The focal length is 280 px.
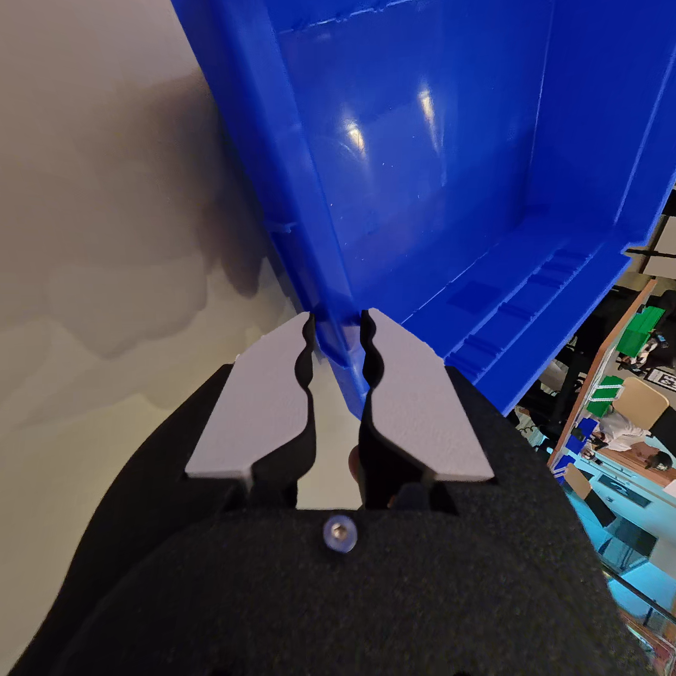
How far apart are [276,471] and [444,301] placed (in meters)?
0.218

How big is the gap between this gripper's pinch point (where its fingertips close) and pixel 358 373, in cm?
3.4

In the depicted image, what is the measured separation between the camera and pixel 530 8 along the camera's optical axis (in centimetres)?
18.9

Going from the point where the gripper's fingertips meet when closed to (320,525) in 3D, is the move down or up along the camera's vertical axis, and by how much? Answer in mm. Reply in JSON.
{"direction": "down", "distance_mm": 44}

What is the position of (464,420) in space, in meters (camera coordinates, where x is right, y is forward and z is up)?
(0.033, 0.075, -0.022)

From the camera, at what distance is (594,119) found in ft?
0.732

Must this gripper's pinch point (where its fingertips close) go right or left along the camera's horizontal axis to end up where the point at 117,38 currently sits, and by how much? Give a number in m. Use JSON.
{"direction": "left", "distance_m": 0.072}

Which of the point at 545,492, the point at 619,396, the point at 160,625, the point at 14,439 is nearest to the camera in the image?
the point at 160,625

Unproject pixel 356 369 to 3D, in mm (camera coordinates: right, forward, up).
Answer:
(10, 152, -17)

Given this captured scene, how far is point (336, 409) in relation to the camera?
0.240m

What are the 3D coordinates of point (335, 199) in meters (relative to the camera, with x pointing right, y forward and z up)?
(-0.002, 0.157, 0.077)

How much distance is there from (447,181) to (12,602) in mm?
347

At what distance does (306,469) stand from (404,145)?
18.4 centimetres

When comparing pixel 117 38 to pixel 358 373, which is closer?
pixel 117 38

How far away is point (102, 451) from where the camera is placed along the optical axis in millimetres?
138

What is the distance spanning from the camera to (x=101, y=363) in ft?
0.406

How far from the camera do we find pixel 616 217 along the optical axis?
250 millimetres

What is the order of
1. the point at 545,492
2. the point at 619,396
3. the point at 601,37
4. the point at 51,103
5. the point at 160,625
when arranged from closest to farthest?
the point at 160,625, the point at 545,492, the point at 51,103, the point at 601,37, the point at 619,396

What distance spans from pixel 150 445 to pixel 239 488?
2.5 centimetres

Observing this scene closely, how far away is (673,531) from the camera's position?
4957mm

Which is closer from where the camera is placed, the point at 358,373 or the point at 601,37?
the point at 358,373

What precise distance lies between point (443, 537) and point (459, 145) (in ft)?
0.773

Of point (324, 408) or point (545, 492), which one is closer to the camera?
point (545, 492)

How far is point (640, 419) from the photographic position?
184.6cm

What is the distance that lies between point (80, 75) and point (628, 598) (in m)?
8.368

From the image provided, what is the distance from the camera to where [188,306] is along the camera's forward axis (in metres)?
0.137

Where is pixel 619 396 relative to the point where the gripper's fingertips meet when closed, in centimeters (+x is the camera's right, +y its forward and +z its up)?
(192.2, 179.6, -41.4)
